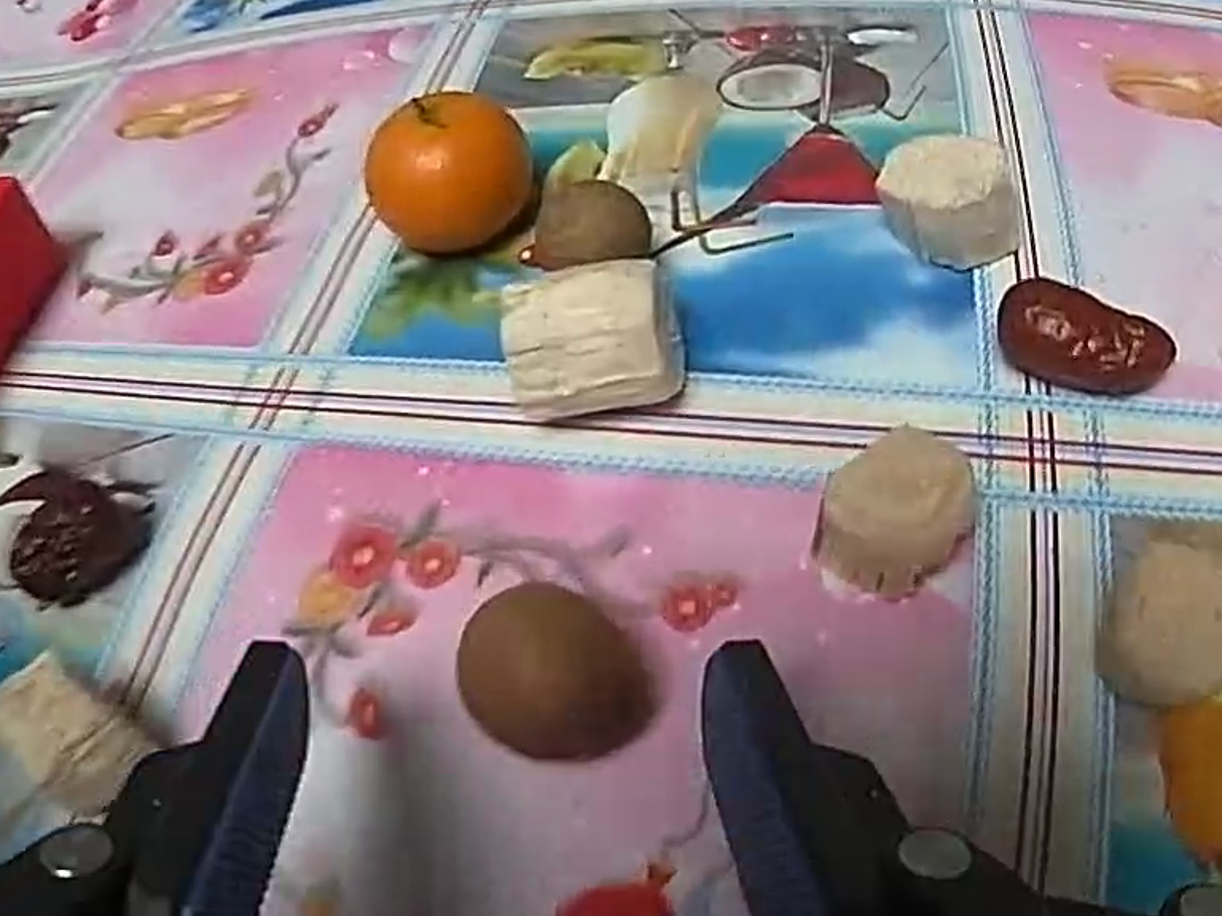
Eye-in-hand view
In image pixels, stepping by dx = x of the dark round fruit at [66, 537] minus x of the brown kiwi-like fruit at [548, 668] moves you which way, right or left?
Left
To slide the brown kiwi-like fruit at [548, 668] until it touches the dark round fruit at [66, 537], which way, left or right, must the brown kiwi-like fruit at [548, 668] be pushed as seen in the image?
Left
